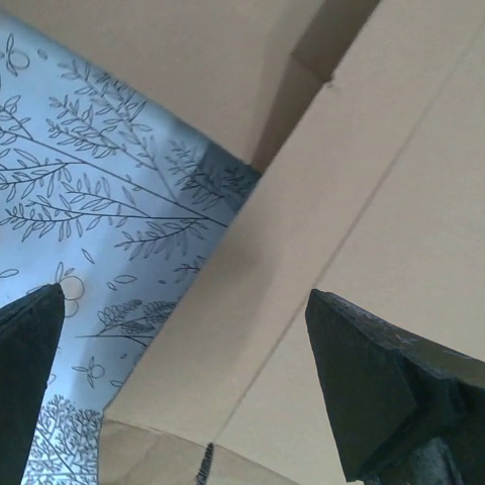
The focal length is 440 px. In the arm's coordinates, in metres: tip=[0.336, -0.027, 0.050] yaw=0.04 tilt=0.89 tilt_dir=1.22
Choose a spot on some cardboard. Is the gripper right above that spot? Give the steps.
Cardboard: pixel (430, 207)
Going straight down, the gripper lands at: (147, 286)
Offset right in the image ~ 0.141 m
Offset up in the image ~ 0.034 m
Image right, in the arm's axes = (cos(yaw), sin(yaw)) = (cos(0.04), sin(0.04)) = (0.999, 0.040)
Image up, in the arm's axes = (-sin(yaw), cos(yaw)) = (-0.040, 0.999)
Move = offset right * image right + offset up * image up = 0.141 * (0.999, 0.040) + 0.034 * (-0.040, 0.999) = (0.139, 0.040) m
New position = tip + move = (0.336, -0.027) + (0.139, 0.040) = (0.475, 0.013) m
Distance to move = sqrt(0.139**2 + 0.040**2) = 0.145 m
Lined up (within 0.02 m)? 0.145 >= 0.02, so no
